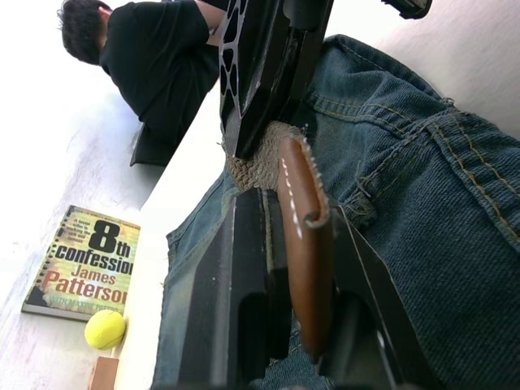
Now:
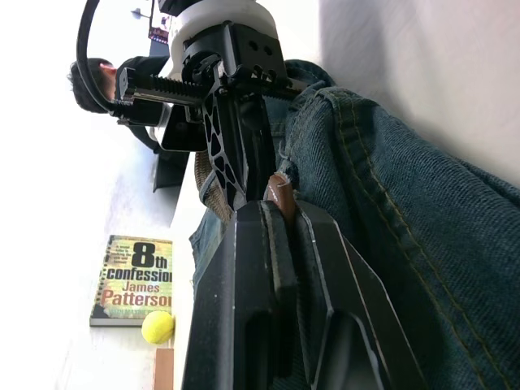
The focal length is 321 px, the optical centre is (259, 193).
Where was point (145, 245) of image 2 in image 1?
[108, 226]
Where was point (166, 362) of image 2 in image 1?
[107, 374]
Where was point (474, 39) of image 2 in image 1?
out of view
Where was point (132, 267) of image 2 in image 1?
[88, 249]
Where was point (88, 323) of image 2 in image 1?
[20, 308]
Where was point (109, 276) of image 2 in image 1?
[58, 255]
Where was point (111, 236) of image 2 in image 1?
[71, 207]
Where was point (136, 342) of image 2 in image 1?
[74, 339]
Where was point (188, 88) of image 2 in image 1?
moved
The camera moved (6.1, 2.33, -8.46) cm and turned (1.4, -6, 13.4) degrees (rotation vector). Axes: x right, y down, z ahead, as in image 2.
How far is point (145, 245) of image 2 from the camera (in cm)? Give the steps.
Same point in image 1: (108, 226)
Lens distortion: small
Corrected for the turn = (108, 226) rotated by (-1.4, 6, -13.4) degrees = (158, 261)
Parallax in y = 261 − 245 = 16 px
Pixels from centre = 261 − 193 = 68 px
Depth = (focal length × move down − pixels from centre × move ahead) / parallax = (321 × 2.33 − 68 × (-8.46)) / 16 = (747.93 − (-575.28)) / 16 = 1323.21 / 16 = 82.7 cm
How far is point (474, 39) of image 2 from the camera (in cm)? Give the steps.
Same point in image 1: out of view, so can't triangulate
Depth ≈ 11.2 cm
